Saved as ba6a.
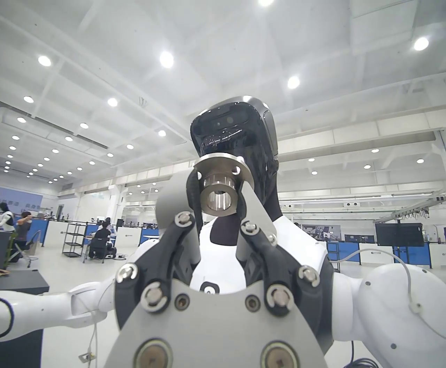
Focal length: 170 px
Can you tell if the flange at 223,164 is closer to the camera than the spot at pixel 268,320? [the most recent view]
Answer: no
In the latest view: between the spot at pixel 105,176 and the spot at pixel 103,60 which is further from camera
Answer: the spot at pixel 105,176
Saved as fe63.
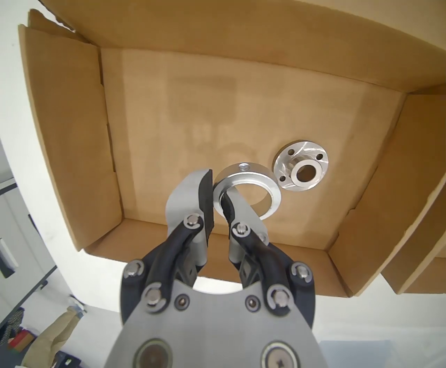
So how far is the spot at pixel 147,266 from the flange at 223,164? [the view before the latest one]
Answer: 0.1 m
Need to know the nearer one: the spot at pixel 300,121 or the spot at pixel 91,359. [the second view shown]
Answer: the spot at pixel 300,121
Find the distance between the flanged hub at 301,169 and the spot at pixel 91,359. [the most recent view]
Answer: 4.0 m
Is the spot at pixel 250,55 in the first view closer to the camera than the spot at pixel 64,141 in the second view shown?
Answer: no
